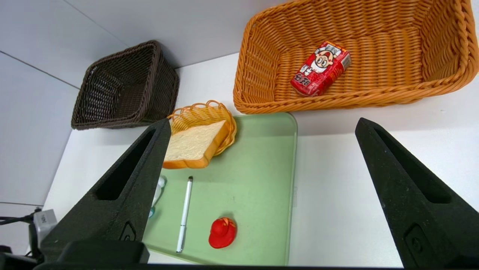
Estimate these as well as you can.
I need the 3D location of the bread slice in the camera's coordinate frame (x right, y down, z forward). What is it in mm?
[-82, 14, 417]
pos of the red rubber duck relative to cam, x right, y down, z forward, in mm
[-30, 147, 371]
